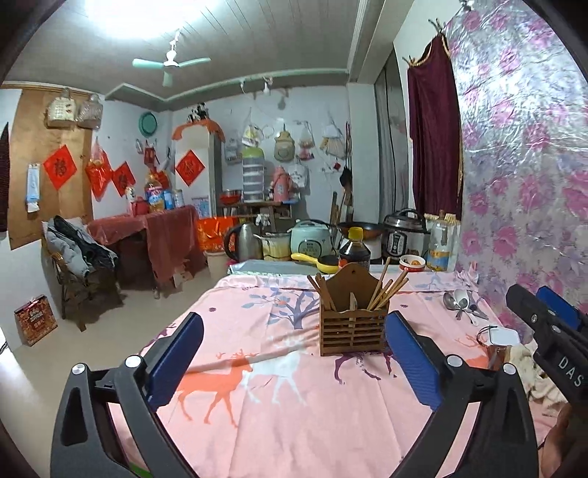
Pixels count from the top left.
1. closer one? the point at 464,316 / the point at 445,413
The point at 445,413
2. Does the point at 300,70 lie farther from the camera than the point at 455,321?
Yes
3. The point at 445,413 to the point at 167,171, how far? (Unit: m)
About 3.400 m
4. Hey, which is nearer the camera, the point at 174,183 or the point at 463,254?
The point at 463,254
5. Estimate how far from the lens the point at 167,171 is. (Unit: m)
About 2.668 m
